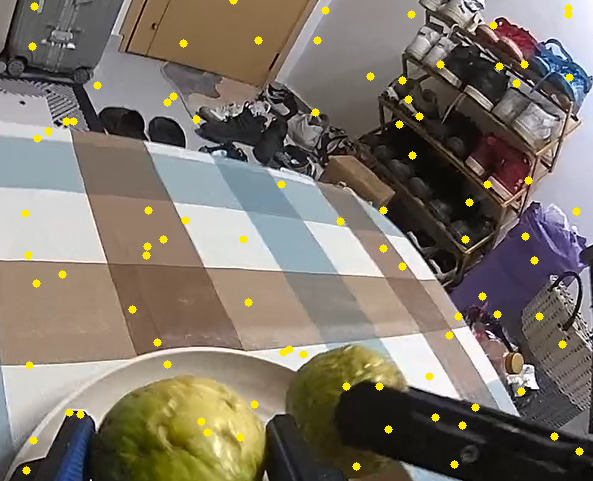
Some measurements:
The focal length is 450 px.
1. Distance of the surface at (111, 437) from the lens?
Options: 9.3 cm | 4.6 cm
9.3 cm
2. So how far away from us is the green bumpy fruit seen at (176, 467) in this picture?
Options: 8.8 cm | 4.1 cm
8.8 cm
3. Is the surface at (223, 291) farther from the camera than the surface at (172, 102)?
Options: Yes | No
No
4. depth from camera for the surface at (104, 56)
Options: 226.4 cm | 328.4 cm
226.4 cm
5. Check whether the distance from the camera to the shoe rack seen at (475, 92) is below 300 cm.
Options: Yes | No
Yes
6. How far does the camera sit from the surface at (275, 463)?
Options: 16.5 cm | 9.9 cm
9.9 cm
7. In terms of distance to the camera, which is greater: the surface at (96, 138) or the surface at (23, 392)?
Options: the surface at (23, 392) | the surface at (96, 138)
the surface at (96, 138)
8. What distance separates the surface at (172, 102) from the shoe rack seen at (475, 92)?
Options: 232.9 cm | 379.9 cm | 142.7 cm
142.7 cm
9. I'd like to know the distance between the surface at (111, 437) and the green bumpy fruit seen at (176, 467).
1.9 cm.
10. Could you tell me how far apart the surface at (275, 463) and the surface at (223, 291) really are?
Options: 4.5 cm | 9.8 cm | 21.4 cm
21.4 cm
